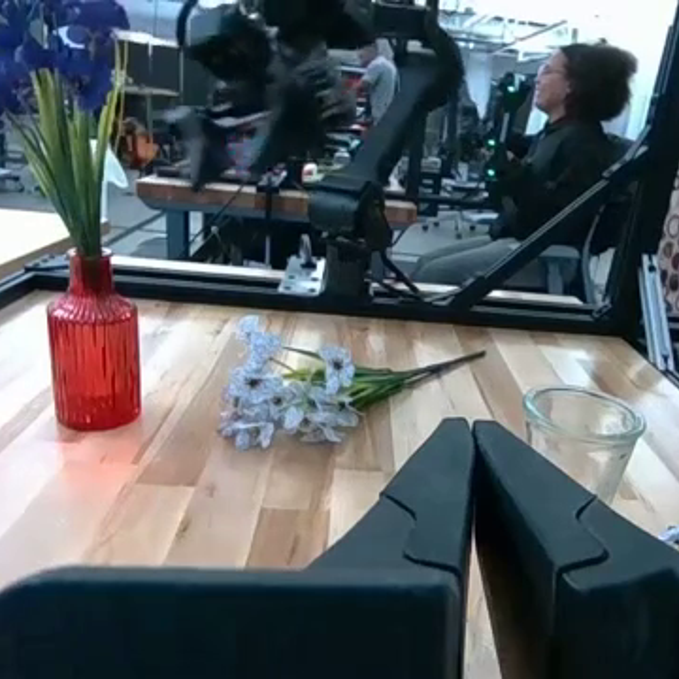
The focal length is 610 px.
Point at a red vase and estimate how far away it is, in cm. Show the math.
Location: (91, 314)
Edge pixels: (88, 260), (99, 429)
Apparent size = sqrt((99 - 88)^2 + (429 - 260)^2) = 169 px
Physical size ≈ 12.4 cm
Distance = focal length * physical size / apparent size = 610 * 12.4 / 169 = 44.8 cm
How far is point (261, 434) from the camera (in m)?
0.465
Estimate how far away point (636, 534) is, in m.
0.066
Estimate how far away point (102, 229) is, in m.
0.422
